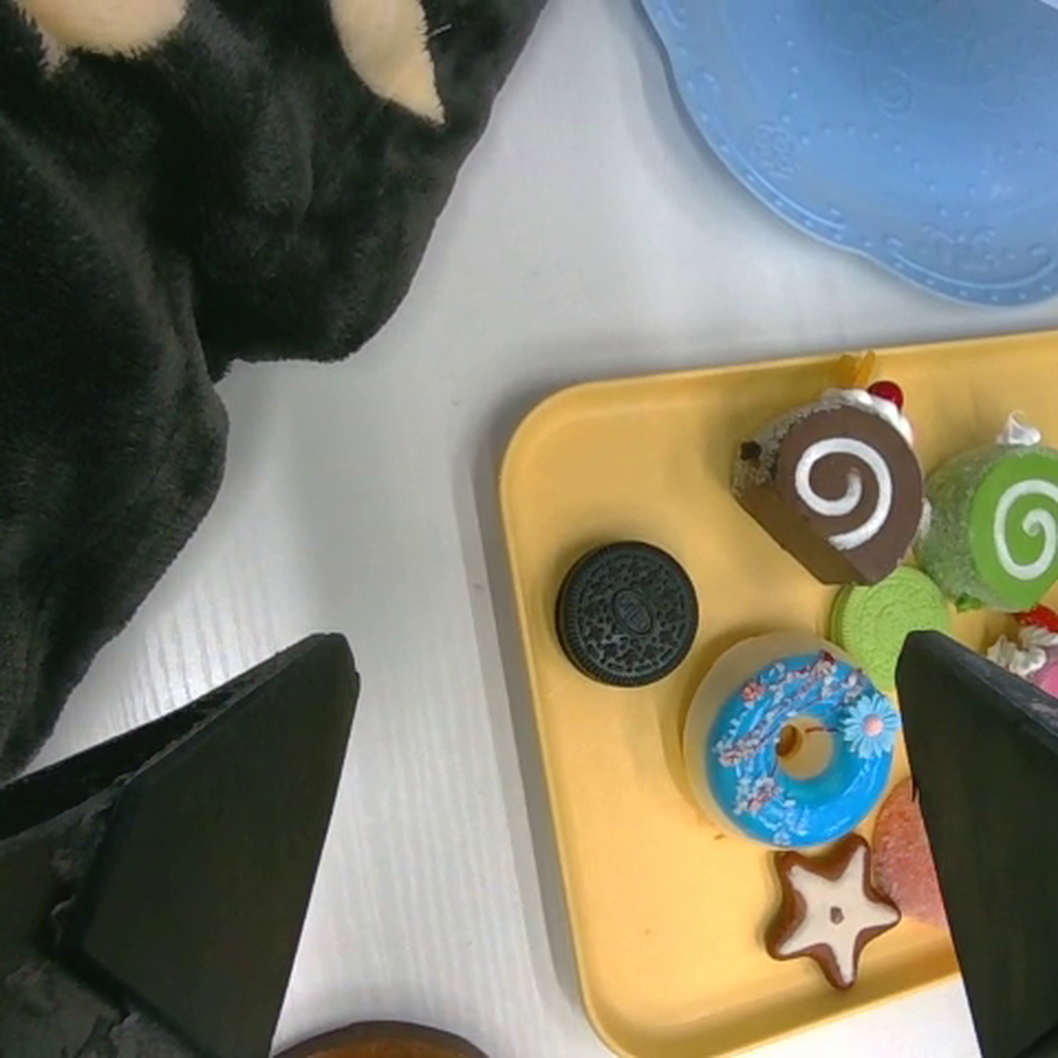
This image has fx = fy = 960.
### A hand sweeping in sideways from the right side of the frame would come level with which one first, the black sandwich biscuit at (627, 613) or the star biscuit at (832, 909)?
the star biscuit

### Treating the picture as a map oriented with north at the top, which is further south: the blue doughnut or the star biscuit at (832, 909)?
the star biscuit

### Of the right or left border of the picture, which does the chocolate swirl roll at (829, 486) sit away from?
left

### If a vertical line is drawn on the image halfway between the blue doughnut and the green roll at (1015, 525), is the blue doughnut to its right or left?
left

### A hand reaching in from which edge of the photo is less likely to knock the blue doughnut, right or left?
left

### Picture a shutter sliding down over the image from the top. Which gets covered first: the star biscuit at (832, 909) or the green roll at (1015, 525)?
the green roll

